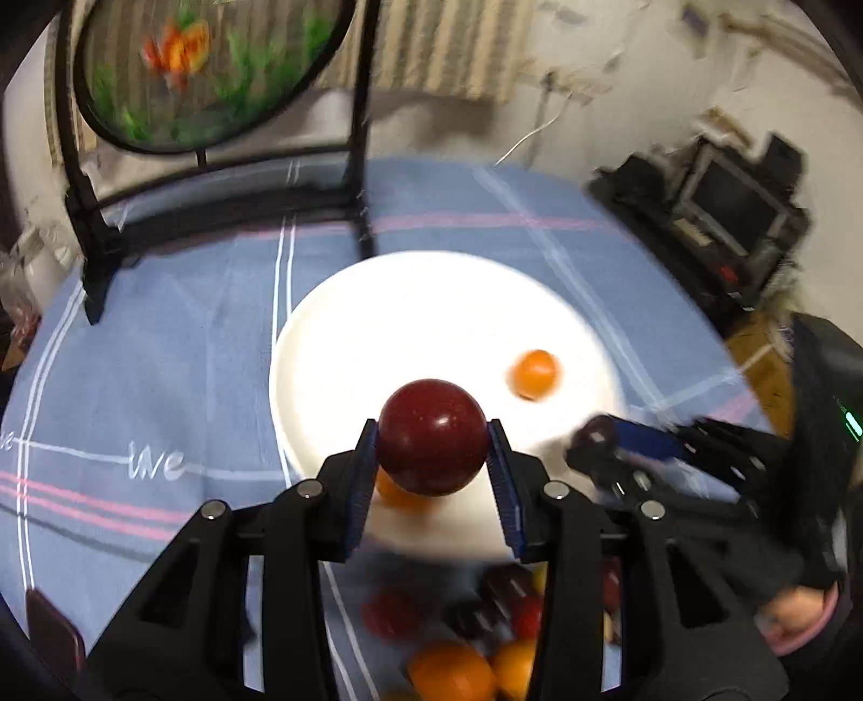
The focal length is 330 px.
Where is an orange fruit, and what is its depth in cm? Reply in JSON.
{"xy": [533, 373], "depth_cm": 23.0}
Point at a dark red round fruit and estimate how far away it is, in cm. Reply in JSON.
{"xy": [432, 444], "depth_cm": 10.1}
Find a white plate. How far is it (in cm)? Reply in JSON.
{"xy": [378, 324], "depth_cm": 27.2}
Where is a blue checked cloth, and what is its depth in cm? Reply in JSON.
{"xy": [189, 335], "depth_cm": 23.4}
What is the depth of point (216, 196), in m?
0.290
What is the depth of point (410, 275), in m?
0.294
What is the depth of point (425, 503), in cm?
17.3
